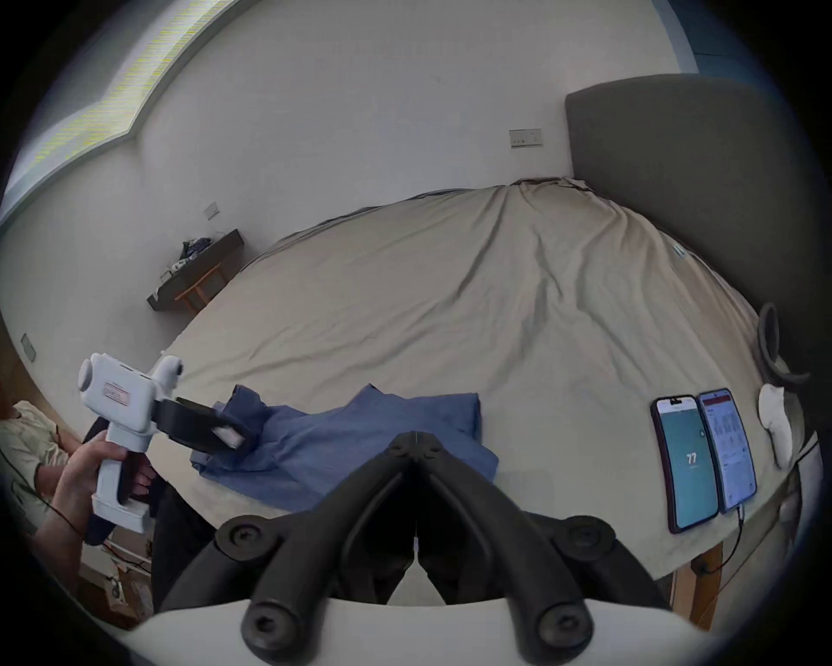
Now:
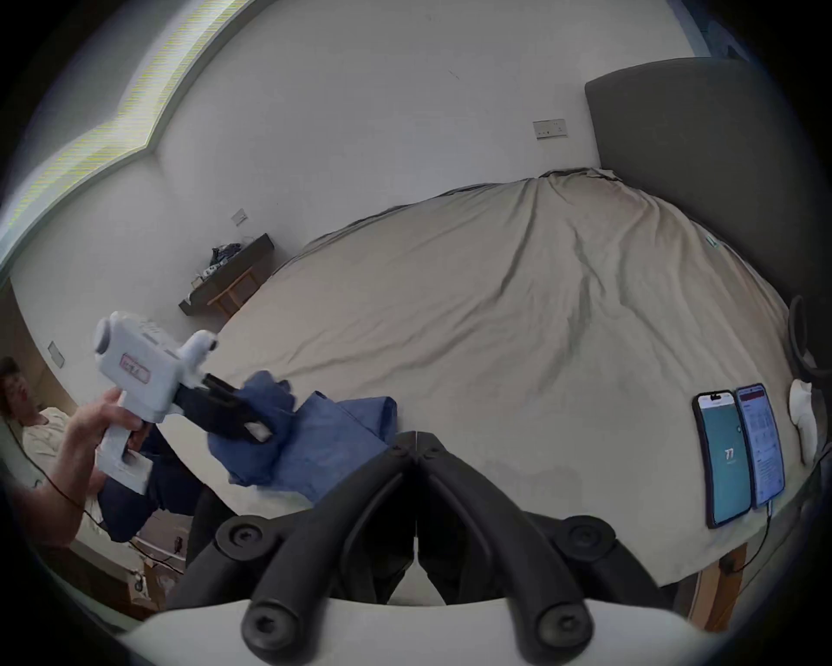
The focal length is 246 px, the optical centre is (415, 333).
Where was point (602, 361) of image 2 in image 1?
[555, 365]
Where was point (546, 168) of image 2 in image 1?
[518, 176]
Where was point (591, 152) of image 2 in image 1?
[564, 162]
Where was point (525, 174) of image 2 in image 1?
[497, 182]
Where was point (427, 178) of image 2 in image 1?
[399, 181]
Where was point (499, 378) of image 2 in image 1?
[449, 379]
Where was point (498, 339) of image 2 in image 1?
[451, 341]
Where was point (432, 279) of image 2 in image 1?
[392, 281]
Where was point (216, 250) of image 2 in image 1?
[186, 244]
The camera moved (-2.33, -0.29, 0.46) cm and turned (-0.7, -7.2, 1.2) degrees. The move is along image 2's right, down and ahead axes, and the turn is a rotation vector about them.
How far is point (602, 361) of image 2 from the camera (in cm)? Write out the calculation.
Same point in image 1: (555, 365)
Lens distortion: too large to triangulate
Estimated depth ≈ 25.5 cm
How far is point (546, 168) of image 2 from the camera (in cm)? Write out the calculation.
Same point in image 1: (518, 176)
Lens distortion: too large to triangulate
Estimated depth ≈ 99.8 cm
